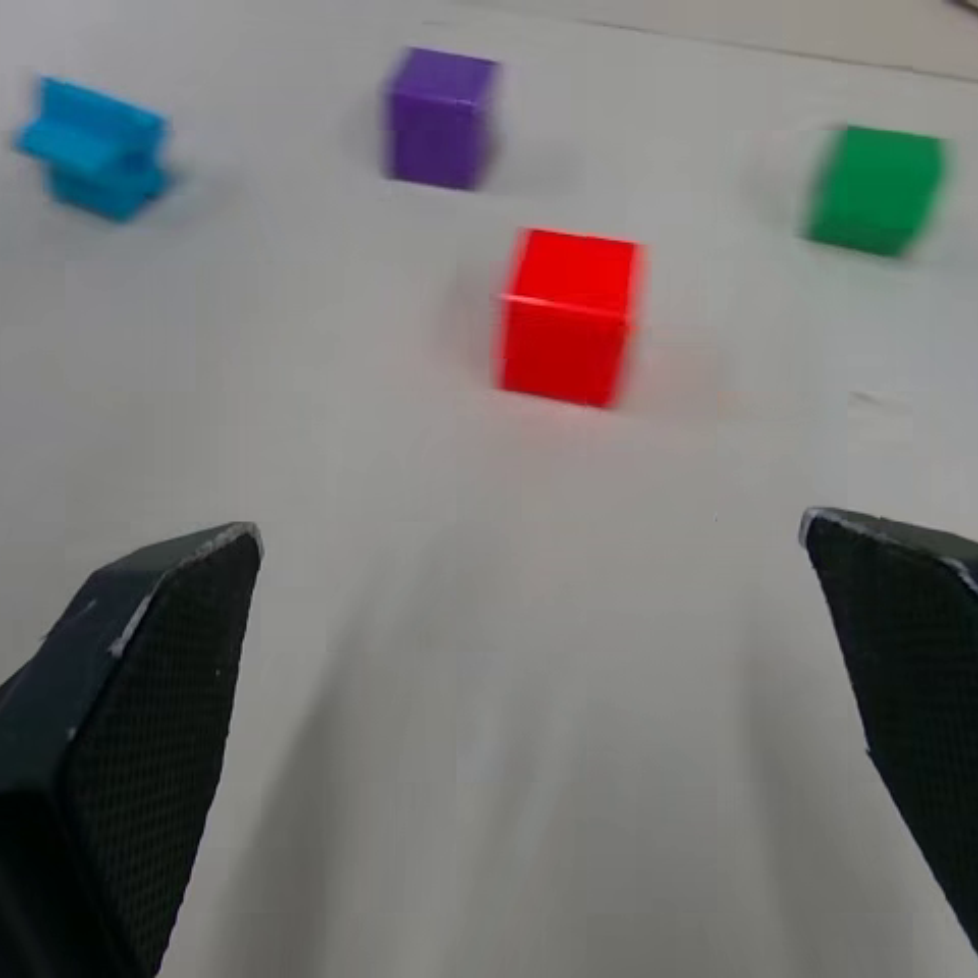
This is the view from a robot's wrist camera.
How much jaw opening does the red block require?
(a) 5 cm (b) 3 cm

b

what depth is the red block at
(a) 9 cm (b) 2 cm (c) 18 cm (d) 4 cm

c

